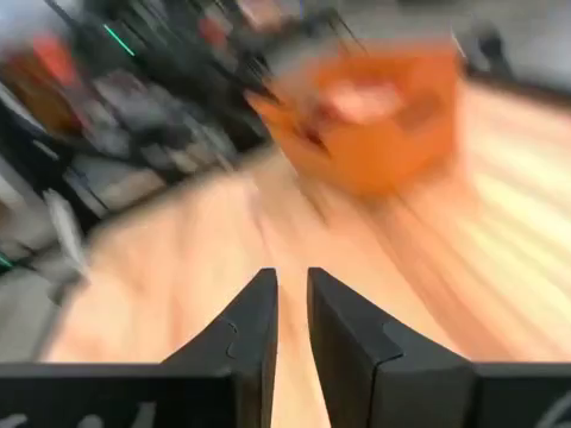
Q1. Can you confirm the jaws are lined up with the basket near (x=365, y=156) to within 5 cm?
A1. Nope

Q2. find the forward offset of the basket from the fingertips along the approach axis
Use centimetres.
A2. 31.9

